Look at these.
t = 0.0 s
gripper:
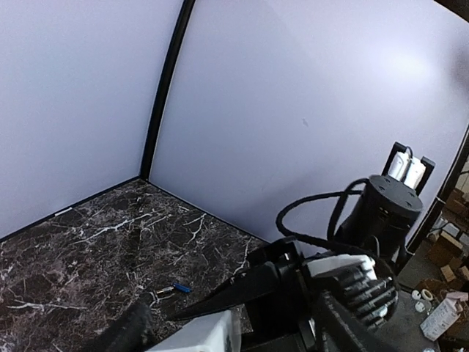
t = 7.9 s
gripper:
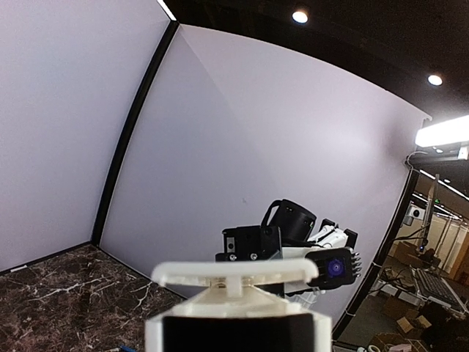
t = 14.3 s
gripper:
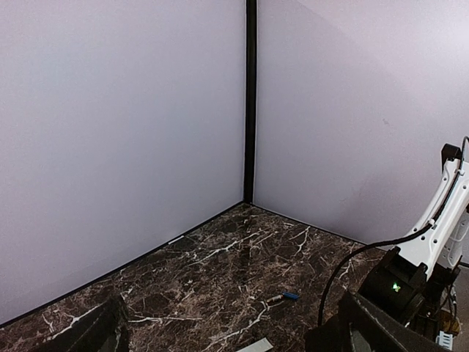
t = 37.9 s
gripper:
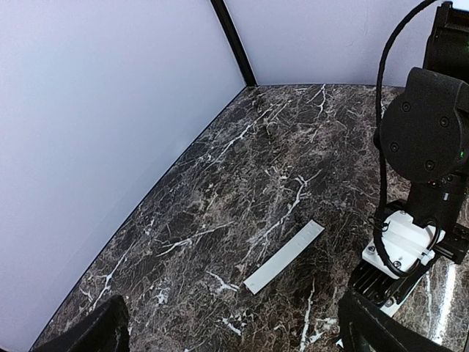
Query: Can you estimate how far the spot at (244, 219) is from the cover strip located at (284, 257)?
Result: 114 mm
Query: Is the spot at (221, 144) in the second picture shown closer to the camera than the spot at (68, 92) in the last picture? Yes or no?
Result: No
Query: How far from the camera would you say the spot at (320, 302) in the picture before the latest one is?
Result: 524 mm
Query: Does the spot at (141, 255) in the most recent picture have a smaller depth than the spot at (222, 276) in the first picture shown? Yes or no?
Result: Yes
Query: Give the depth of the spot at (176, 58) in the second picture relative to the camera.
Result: 872 mm
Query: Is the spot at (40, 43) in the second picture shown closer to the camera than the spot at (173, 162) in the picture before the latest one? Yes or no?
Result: Yes
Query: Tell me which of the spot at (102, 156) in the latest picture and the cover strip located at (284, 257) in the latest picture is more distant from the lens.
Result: The spot at (102, 156) in the latest picture
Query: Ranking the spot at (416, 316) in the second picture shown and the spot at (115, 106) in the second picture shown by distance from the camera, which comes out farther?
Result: The spot at (416, 316) in the second picture shown
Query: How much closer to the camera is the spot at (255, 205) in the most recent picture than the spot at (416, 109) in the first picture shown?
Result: 112 mm
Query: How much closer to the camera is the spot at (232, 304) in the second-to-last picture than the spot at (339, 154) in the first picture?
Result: 175 mm
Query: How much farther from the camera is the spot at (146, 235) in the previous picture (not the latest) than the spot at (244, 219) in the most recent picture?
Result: 265 mm
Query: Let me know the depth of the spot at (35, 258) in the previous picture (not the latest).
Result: 457 mm
